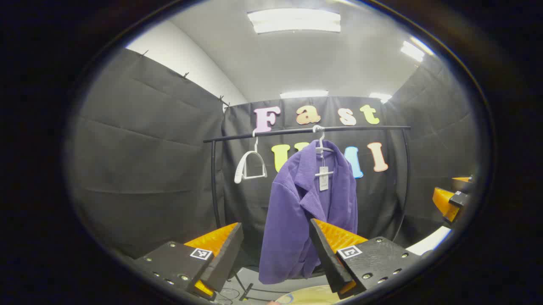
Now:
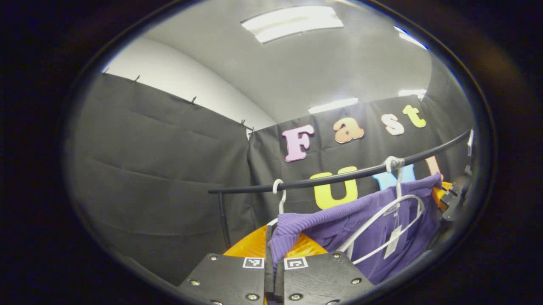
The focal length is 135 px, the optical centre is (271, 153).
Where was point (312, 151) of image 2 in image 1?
[276, 127]
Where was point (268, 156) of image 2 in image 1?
[239, 127]
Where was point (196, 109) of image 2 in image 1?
[187, 82]
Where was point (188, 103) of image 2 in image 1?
[181, 78]
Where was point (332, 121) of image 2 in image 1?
[296, 107]
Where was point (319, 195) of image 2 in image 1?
[277, 161]
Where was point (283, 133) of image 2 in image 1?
[255, 110]
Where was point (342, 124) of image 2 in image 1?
[304, 110]
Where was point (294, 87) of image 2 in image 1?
[272, 72]
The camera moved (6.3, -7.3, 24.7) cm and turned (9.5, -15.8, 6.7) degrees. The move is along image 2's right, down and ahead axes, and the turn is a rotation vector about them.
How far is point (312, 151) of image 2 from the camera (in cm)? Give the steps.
Same point in image 1: (276, 127)
Lens distortion: small
With the camera's turn undone = (276, 127) rotated by (-9.5, 15.8, -6.7) degrees = (312, 146)
Disparity in y = 146 - 151 = -5 px, too small to triangulate
Estimated depth ≈ 95.5 cm
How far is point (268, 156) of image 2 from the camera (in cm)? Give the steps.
Same point in image 1: (239, 127)
Lens distortion: small
With the camera's turn undone = (239, 127) rotated by (-9.5, 15.8, -6.7) degrees = (276, 152)
Disparity in x = 276 - 268 = 8 px, too small to triangulate
Estimated depth ≈ 114.9 cm
